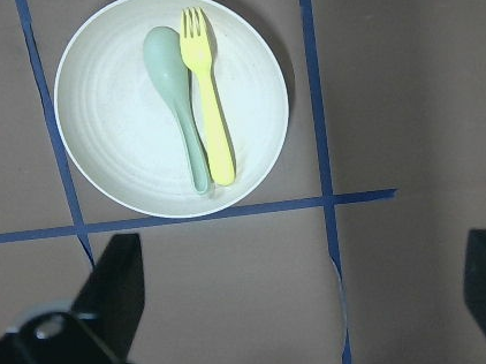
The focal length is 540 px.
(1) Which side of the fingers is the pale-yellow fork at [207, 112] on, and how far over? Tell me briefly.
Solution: From here, 6.7 cm to the left.
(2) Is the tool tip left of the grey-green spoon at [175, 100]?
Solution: No
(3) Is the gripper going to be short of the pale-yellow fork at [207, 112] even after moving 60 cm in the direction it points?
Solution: No
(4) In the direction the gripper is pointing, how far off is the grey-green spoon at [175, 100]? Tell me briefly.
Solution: About 30.4 cm along the axis.
